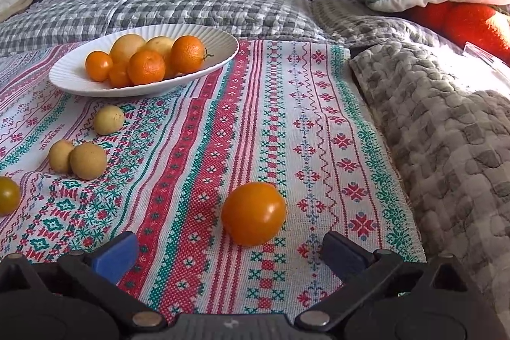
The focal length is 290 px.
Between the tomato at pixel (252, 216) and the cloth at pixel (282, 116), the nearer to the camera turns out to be the tomato.
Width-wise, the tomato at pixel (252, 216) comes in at 3.4 centimeters.
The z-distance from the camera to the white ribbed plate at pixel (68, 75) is 26.1 centimeters.
